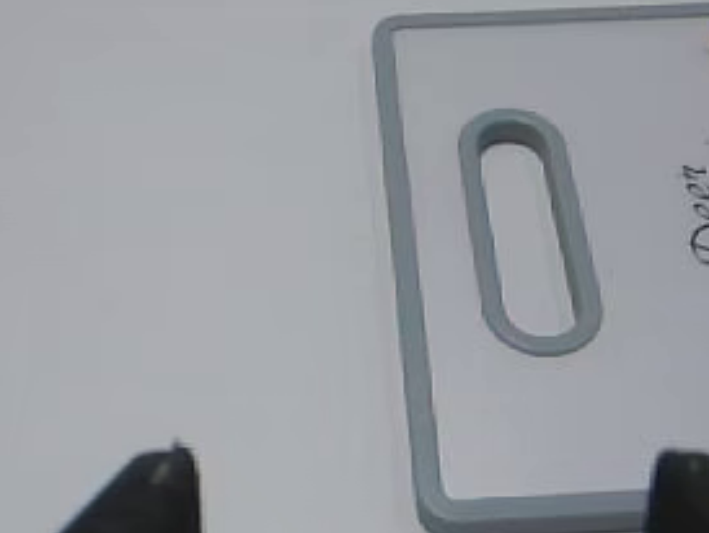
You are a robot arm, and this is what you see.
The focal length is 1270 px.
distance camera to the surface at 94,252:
45.6 centimetres
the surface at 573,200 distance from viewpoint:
45.6 centimetres
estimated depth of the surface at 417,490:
38.8 centimetres
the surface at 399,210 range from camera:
46.1 centimetres
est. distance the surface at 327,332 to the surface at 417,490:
6.8 centimetres
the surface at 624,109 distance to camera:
48.7 centimetres
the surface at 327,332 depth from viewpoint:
43.0 centimetres
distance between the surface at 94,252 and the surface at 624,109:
20.7 centimetres
